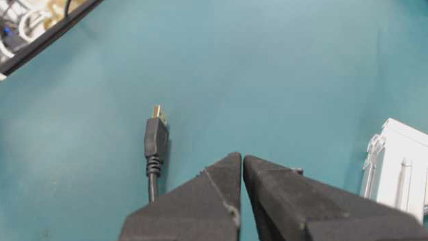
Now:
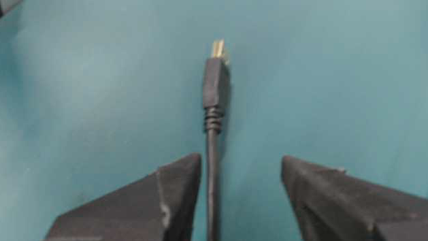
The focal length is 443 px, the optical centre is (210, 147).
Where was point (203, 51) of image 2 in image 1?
[144, 114]
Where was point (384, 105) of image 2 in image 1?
[294, 148]
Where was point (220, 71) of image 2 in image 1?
[159, 127]
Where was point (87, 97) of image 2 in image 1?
[49, 154]
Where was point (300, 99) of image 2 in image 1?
[225, 146]
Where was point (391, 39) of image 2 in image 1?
[298, 98]
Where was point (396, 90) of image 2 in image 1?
[304, 135]
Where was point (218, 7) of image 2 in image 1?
[156, 81]
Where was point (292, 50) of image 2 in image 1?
[218, 109]
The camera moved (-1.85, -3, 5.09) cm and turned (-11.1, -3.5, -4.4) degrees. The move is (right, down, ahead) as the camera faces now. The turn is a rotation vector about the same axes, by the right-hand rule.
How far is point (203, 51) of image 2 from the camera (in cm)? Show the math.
Same point in image 1: (144, 114)
Lens distortion: small
Without the rotation = (144, 114) rotated by (11.1, 3.5, 4.4) degrees = (176, 22)
Shift in y = 22 − 51 = -29 px
Pixels from centre = 22 − 147 = -125 px
Depth = (focal length × move down − pixels from centre × move ahead) ÷ shift = (443 × (-3) − (-125) × 5.09) ÷ (-29) = (-1329 − (-636.25)) ÷ (-29) = -692.75 ÷ (-29) = 23.9 cm
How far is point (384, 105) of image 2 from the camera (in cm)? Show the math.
Same point in image 1: (294, 148)
Lens distortion: small
Without the rotation = (294, 148) rotated by (11.1, 3.5, 4.4) degrees = (327, 68)
Shift in x = 327 − 384 = -57 px
Pixels from centre = 327 − 210 = 117 px
Depth = (focal length × move right − pixels from centre × move ahead) ÷ shift = (443 × (-1.85) − 117 × 5.09) ÷ (-57) = (-819.55 − 595.53) ÷ (-57) = -1415.08 ÷ (-57) = 24.8 cm
